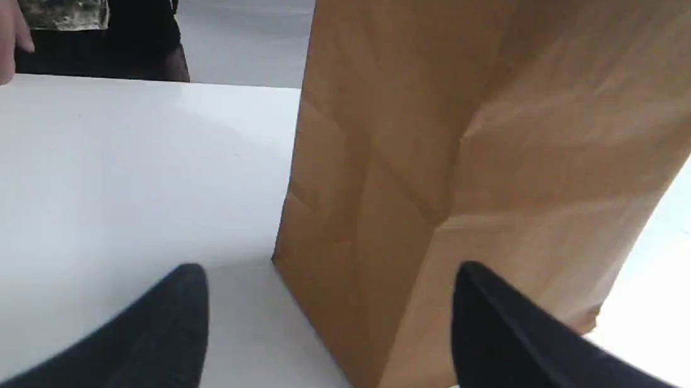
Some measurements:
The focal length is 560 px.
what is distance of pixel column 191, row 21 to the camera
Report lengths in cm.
110.3 centimeters.
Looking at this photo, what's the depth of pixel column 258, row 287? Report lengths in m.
0.398 meters.
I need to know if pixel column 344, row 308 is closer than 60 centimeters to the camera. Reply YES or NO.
YES.
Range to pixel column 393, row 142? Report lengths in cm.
28.3 centimeters.
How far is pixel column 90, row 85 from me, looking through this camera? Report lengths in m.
0.601 meters.
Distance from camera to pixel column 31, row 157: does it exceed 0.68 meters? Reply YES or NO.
NO.
